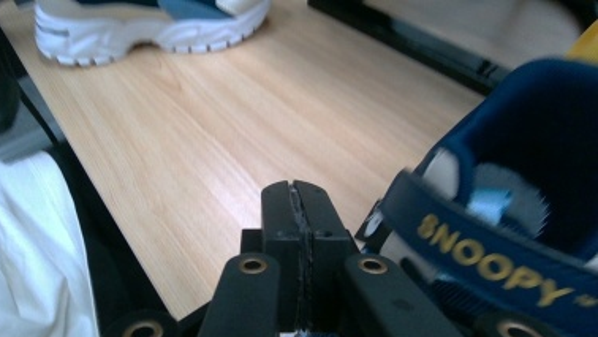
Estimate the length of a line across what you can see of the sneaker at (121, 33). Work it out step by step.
Actual size ≈ 19.8 cm
Edges: (37, 33), (252, 33)
Apparent size = 252 - 37 = 215 px
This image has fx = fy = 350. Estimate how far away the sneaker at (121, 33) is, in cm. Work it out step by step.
Depth = focal length * actual size / apparent size = 350 * 19.8 / 215 = 32.2 cm
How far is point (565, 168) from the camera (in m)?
0.14
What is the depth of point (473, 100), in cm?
26.9
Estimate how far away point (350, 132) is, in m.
0.26
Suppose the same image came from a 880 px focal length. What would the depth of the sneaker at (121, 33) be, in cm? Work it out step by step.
Depth = focal length * actual size / apparent size = 880 * 19.8 / 215 = 81.0 cm
